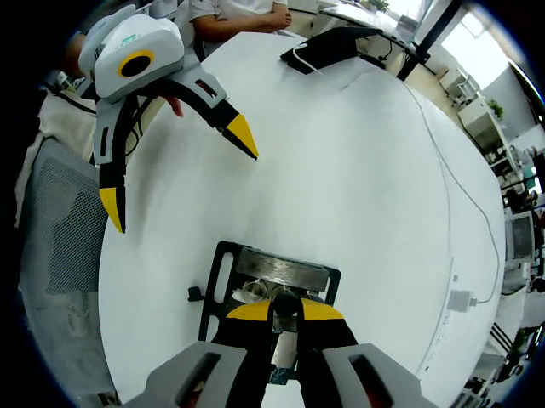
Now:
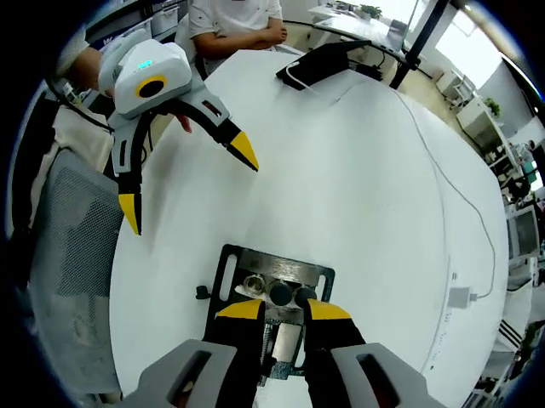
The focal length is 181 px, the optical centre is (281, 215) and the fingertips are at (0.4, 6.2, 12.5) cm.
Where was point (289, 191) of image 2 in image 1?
[293, 183]
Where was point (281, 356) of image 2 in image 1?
[281, 362]
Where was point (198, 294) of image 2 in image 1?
[190, 296]
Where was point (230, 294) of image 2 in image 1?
[225, 296]
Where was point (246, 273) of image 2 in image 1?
[245, 277]
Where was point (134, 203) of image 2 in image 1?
[117, 198]
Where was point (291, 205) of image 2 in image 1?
[294, 198]
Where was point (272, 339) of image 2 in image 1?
[273, 346]
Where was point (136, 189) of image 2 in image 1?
[119, 182]
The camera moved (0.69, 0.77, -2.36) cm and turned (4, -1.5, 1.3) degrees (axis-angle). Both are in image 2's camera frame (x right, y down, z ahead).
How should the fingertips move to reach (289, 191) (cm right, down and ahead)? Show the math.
Match in image 1: (293, 183)
Lens distortion: small
Without the rotation = (293, 183) rotated by (-4, 1.5, -1.3) degrees = (297, 196)
Shift in x = 297 − 289 = 8 px, too small to triangulate
Depth ≈ 23.3 cm
Right of the camera ≈ 1.2 cm
Down from the camera ≈ -3.1 cm
Offset = (right, down, depth) − fingertips = (1.2, -3.1, 23.3) − (0.4, 6.2, 12.5) = (0.8, -9.3, 10.8) cm
Between the fingers? no
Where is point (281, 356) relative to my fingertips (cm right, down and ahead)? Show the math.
Match in image 1: (281, 362)
Lens distortion: too large to triangulate
Depth ≈ 15.4 cm
Right of the camera ≈ 0.0 cm
Down from the camera ≈ 15.5 cm
Offset = (right, down, depth) − fingertips = (0.0, 15.5, 15.4) − (0.4, 6.2, 12.5) = (-0.4, 9.3, 2.9) cm
Between the fingers? no
